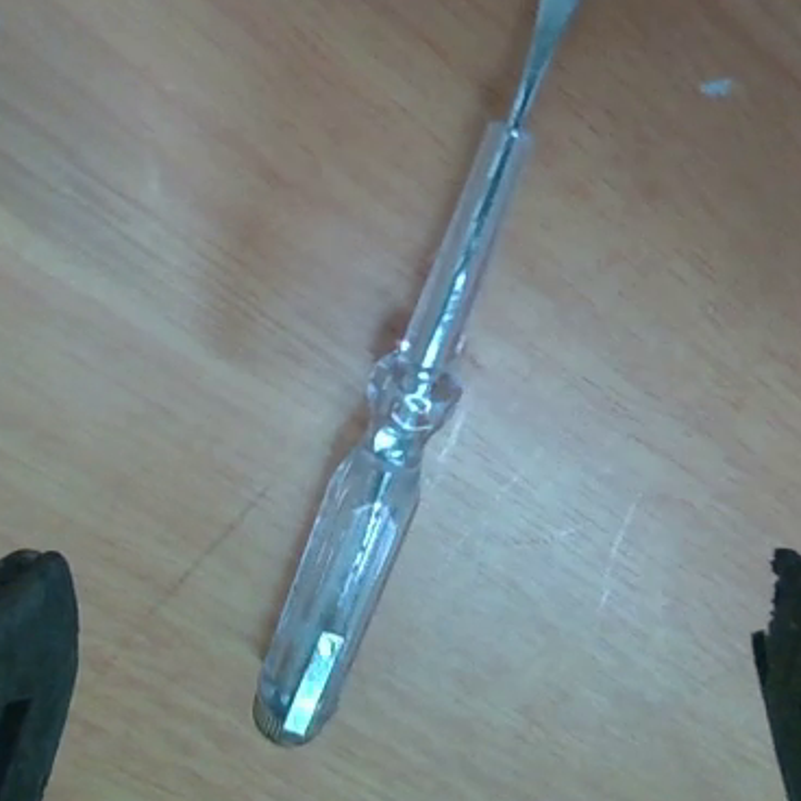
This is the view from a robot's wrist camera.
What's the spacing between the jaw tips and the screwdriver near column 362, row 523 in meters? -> Roughly 0.041 meters.
